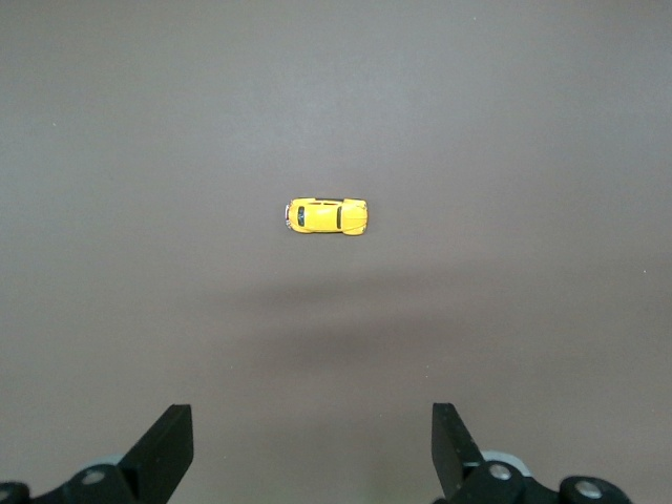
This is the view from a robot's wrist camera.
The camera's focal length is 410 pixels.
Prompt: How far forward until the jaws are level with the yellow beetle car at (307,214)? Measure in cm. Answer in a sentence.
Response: The approach-axis offset between the TCP and the yellow beetle car at (307,214) is 37.8 cm.

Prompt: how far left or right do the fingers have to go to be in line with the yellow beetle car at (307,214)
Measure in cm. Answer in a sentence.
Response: The off-center distance of the yellow beetle car at (307,214) from the gripper centerline is 3.2 cm left.

